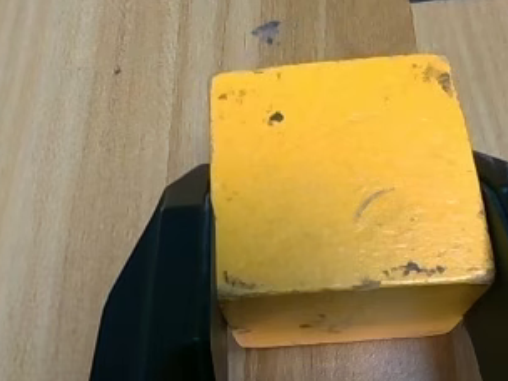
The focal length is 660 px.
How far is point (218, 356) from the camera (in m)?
0.088
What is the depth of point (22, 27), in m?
0.175
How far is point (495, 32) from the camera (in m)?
0.153
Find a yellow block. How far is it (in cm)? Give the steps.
Position in the image: (346, 176)
Opposite edges: (212, 211), (480, 190)
Size in the image = √((480 - 212)² + (211 - 190)²) = 269 px
Real size ≈ 3.9 cm
Depth = focal length × real size / size in the image = 660 × 3.9 / 269 = 9.6 cm
